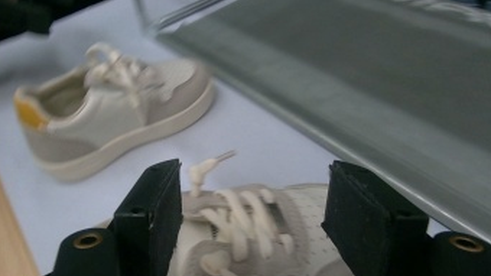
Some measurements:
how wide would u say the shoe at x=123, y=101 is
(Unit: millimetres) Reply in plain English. For the shoe at x=123, y=101, the width is 80mm.
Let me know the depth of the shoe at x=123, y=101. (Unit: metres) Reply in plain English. The shoe at x=123, y=101 is at a depth of 0.228m.
